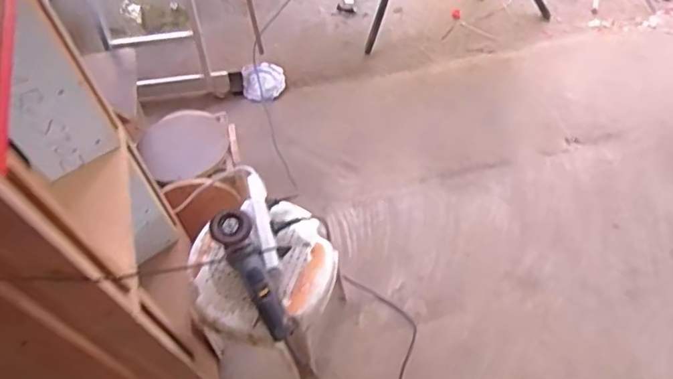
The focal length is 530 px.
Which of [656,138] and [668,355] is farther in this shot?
[656,138]

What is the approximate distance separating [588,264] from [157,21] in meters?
2.061

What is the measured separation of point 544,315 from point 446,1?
61.10 inches

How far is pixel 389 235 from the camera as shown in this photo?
1702 millimetres

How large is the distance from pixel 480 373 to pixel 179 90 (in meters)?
1.504

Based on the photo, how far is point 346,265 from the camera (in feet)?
5.446

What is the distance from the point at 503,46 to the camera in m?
2.335

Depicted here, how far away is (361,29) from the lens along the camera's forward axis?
2379 millimetres

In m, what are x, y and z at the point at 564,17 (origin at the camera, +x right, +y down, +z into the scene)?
(1.043, -0.786, 2.412)

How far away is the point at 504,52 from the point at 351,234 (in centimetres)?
117.6

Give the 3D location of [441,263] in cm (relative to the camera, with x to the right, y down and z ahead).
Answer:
(32.5, 22.8, 162.7)

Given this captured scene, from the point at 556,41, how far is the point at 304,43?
111.5 centimetres

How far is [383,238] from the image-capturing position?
5.574 ft

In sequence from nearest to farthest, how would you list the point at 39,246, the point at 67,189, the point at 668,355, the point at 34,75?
the point at 39,246
the point at 34,75
the point at 67,189
the point at 668,355

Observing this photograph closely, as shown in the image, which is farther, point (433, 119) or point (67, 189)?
point (433, 119)

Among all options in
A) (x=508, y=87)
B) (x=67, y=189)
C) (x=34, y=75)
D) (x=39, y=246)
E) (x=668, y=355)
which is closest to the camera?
(x=39, y=246)

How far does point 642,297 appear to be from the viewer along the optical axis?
158.4cm

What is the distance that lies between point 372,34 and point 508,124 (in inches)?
28.89

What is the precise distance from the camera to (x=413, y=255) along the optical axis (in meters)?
1.651

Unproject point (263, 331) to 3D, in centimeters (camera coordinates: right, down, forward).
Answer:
(-15.5, 29.9, 111.5)

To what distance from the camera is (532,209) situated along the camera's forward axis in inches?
68.26

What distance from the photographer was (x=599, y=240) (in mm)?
1671
